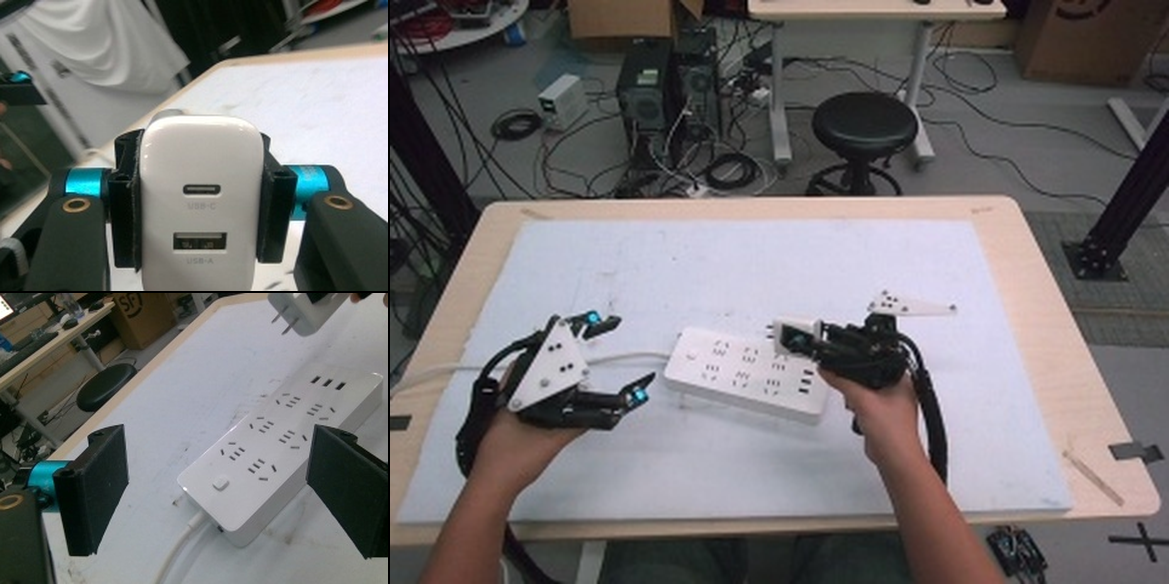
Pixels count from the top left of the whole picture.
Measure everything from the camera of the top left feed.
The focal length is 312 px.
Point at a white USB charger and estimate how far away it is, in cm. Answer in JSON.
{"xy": [201, 208], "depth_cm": 9.0}
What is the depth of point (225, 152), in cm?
8.6
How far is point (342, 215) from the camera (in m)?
0.07
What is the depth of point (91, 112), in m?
2.19
